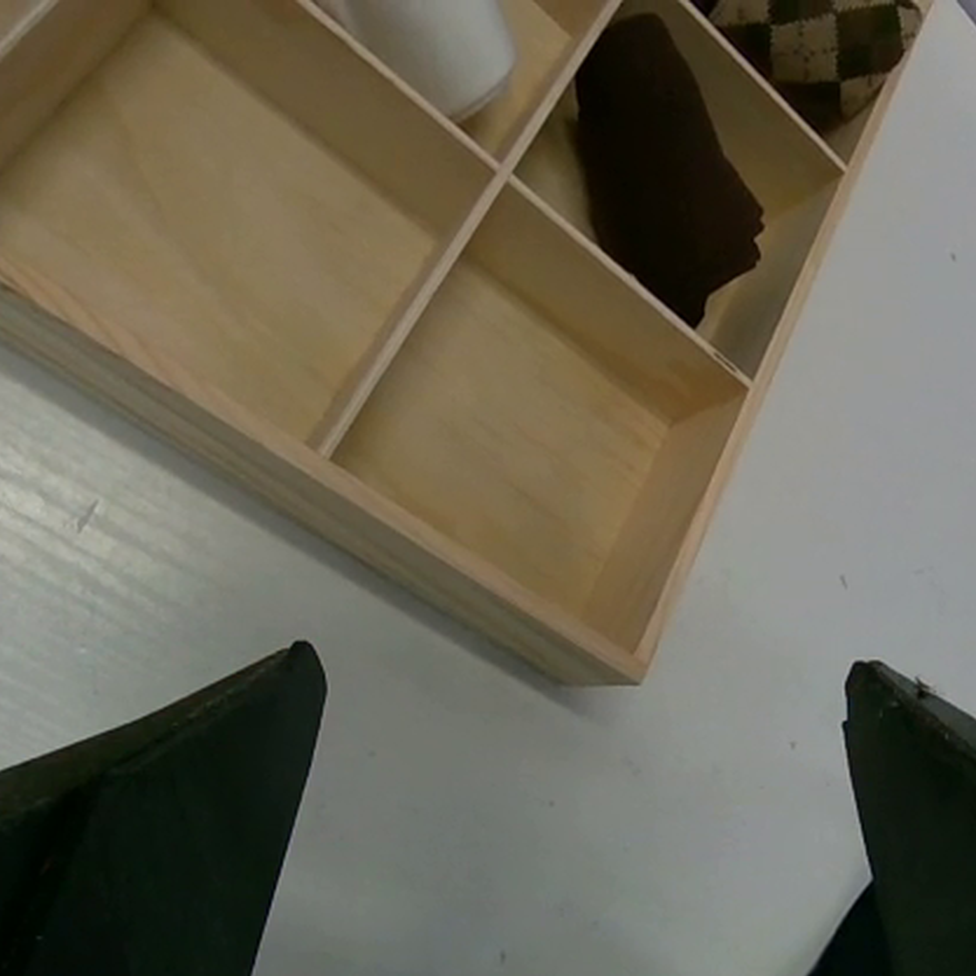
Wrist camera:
Q1. How far must you still advance to be level with the dark brown roll at (668, 165)?
A1. 222 millimetres

Q2. lateral offset of the white roll at (434, 36) from the gripper fingers?
A2. left by 53 millimetres

Q3. Lateral shift needed to align the end effector with the dark brown roll at (668, 165)?
A3. right by 20 millimetres

